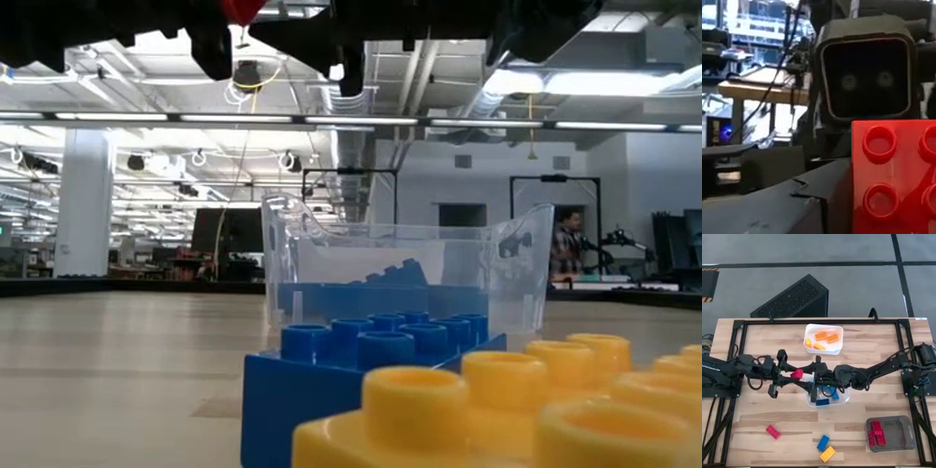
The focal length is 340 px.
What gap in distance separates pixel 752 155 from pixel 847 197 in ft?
0.325

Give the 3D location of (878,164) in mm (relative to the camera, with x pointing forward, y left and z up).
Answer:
(91, -16, -13)

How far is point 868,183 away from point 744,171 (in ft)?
0.297

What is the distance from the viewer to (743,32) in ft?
14.308

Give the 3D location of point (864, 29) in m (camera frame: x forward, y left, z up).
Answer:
(0.167, -0.023, 0.043)

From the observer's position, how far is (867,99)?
0.581 feet

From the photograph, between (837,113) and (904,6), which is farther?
(904,6)

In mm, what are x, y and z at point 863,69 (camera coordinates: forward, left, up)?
(170, -23, 24)

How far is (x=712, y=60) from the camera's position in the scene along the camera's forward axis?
3682 millimetres

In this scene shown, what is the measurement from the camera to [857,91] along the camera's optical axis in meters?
0.176

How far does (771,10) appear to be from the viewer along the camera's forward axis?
14.144 ft

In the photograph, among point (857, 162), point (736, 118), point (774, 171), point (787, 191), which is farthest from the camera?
point (736, 118)

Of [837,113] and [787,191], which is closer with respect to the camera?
[787,191]

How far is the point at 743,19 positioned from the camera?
14.245 ft

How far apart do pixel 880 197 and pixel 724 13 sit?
4.581m

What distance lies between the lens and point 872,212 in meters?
0.085

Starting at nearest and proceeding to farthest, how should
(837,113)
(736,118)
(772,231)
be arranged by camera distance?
(772,231) < (837,113) < (736,118)

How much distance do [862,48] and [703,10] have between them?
457.9 cm

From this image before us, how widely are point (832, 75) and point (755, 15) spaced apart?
4394 millimetres

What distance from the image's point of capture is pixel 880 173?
0.296 feet

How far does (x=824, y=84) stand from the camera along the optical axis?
0.177m

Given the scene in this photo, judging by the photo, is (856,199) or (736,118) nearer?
(856,199)

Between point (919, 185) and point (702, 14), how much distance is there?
466.3 centimetres
